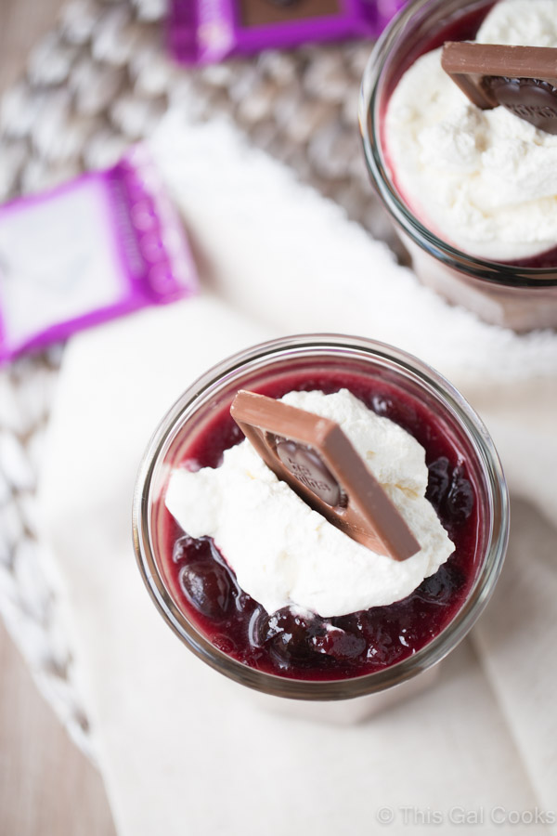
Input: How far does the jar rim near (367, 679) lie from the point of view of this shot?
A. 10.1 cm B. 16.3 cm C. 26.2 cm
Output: C
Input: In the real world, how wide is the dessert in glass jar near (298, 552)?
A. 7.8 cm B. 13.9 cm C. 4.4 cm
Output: A
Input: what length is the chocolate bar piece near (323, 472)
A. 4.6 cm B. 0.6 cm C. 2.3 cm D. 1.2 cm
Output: A
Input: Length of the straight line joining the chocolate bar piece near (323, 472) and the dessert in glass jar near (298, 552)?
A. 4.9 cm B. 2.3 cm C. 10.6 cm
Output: B
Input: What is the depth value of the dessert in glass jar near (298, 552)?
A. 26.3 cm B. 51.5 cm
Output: A
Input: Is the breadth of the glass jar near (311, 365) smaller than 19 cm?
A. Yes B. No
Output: A
